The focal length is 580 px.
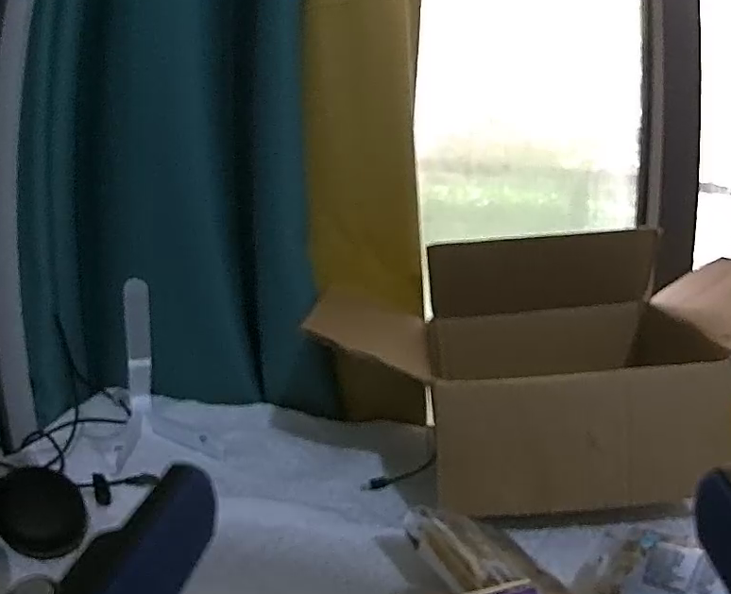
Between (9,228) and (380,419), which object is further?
(380,419)

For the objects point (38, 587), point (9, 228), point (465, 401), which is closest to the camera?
point (38, 587)

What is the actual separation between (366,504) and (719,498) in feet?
1.432

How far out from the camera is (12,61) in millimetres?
510

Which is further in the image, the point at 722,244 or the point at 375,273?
the point at 722,244

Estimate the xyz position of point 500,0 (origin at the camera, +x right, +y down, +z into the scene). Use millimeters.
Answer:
(170, -404, 701)

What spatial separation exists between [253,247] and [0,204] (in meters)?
0.301

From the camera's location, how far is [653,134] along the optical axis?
2.291 feet

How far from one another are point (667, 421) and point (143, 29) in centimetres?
65.5

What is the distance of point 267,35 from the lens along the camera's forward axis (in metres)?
0.544

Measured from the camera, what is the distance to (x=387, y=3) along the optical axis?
0.551 meters

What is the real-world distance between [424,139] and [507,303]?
9.77 inches

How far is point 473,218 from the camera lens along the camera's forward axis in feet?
2.495

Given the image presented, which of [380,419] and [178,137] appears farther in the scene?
[380,419]

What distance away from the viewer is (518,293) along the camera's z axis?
641 millimetres

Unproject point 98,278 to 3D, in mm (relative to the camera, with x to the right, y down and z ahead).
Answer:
(-329, -24, 662)

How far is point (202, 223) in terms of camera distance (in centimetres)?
63.1

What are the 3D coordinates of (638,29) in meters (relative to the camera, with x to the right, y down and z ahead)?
(0.377, -0.389, 0.701)

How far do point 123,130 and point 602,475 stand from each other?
0.601 metres

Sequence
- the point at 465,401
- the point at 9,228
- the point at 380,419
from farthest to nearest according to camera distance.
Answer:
the point at 380,419 > the point at 9,228 > the point at 465,401

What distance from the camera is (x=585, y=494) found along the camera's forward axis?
41.3 cm

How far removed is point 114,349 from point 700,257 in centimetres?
81.0

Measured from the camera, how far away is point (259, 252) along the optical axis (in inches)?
24.56
